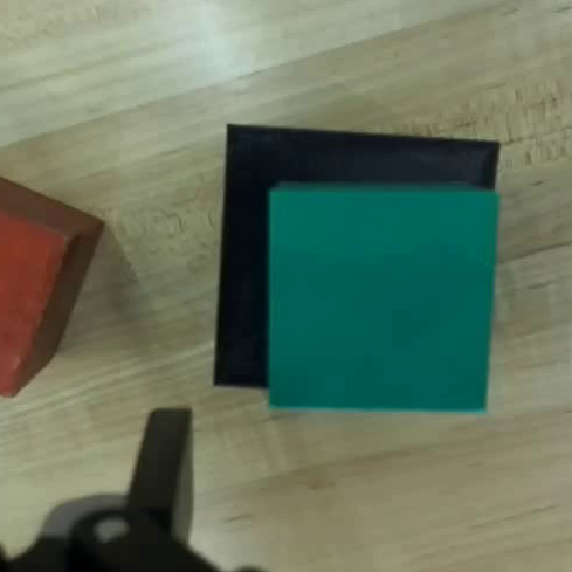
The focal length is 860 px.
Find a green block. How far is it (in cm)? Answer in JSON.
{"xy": [381, 249], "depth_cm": 12.2}
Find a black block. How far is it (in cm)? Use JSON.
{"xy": [277, 156], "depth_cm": 20.1}
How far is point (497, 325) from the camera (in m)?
0.288
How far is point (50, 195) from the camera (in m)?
0.282
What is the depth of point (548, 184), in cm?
27.6
